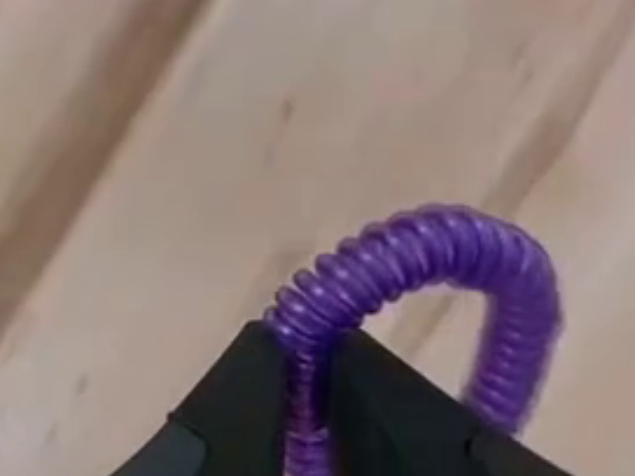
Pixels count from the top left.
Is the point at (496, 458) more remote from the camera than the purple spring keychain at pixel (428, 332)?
No.
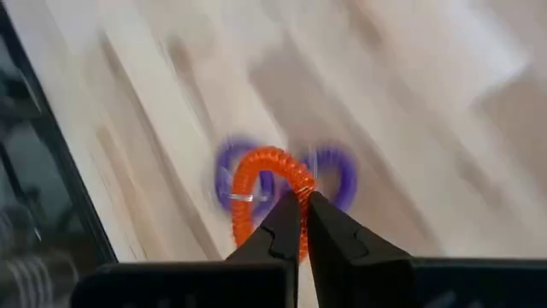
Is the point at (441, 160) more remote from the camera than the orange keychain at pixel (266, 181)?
No.
